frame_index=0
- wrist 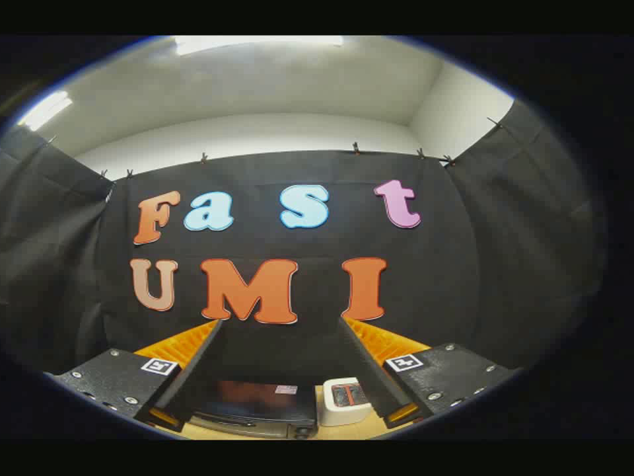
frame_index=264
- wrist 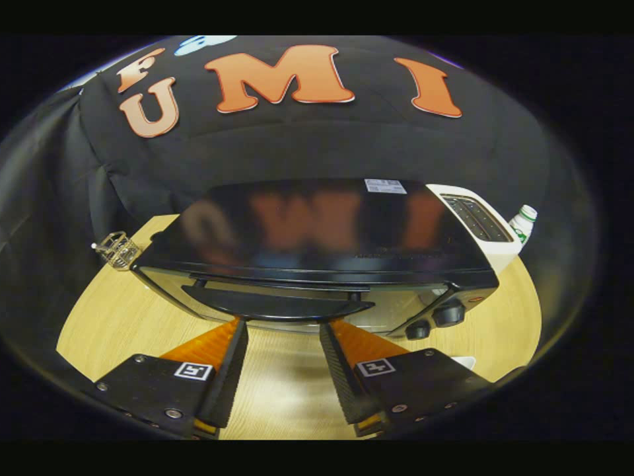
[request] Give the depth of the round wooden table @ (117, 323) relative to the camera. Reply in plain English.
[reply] The round wooden table @ (117, 323) sits about 26.5 centimeters away.
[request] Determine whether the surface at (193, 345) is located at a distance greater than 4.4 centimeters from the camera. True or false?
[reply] True
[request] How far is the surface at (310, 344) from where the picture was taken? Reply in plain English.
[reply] It's about 26.8 centimeters away.
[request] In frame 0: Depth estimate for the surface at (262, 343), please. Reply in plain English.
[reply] It's roughly 63.2 centimeters from the lens.
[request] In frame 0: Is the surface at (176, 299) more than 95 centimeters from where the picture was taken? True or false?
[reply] False
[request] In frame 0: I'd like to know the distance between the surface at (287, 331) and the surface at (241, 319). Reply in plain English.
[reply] It comes to 16.6 centimeters.
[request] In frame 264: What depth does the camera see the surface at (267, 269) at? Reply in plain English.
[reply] Depth: 15.2 centimeters.
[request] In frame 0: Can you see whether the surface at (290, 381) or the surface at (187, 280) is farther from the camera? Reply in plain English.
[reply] The surface at (187, 280), I'd say.
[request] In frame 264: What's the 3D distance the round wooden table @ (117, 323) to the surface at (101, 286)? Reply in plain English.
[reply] 20.9 centimeters
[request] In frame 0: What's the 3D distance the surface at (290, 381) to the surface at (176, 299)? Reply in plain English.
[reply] Just about 55.0 centimeters.
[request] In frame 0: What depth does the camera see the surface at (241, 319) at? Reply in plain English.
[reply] 65.4 centimeters, roughly.
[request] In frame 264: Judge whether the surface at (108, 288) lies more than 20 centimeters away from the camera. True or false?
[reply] True
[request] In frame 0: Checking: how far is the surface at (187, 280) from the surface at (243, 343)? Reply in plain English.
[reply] That's roughly 34.0 centimeters.
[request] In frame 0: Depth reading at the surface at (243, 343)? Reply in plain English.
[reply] Estimated at 62.6 centimeters.
